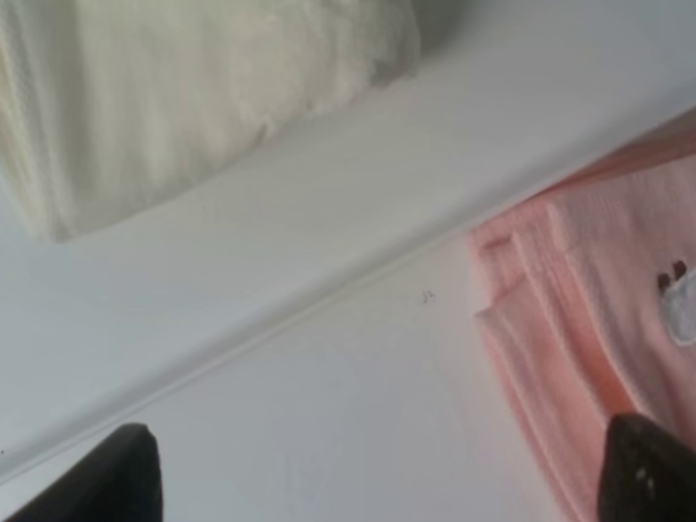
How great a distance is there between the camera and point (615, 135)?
244 mm

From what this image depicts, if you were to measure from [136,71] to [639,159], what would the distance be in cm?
16.3

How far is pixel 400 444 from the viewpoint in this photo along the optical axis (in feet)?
0.858

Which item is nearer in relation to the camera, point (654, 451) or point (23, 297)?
point (654, 451)

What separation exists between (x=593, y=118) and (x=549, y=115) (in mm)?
14

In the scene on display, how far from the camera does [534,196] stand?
24.6 cm

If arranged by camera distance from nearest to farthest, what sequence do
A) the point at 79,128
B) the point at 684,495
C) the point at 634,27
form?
the point at 684,495 → the point at 79,128 → the point at 634,27

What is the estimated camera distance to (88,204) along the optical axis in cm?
15.3

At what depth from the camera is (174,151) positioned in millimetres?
156

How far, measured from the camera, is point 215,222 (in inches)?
9.96

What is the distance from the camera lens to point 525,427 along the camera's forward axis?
25.8cm

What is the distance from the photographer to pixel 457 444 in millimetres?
261

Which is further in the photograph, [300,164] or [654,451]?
[300,164]

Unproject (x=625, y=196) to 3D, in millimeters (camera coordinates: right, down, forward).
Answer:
(89, -21, 242)

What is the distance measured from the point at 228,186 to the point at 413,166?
0.063 metres

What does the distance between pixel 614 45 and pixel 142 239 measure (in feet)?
0.549

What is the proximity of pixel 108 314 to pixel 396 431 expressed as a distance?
0.108 metres

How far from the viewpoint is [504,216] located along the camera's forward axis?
0.247m

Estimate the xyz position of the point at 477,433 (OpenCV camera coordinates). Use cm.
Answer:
(4.5, 6.0, 25.9)

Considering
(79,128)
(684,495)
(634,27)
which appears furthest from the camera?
(634,27)

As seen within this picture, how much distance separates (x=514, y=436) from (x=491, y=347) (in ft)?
0.106

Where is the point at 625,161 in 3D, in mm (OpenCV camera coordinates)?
(90, -32, 243)
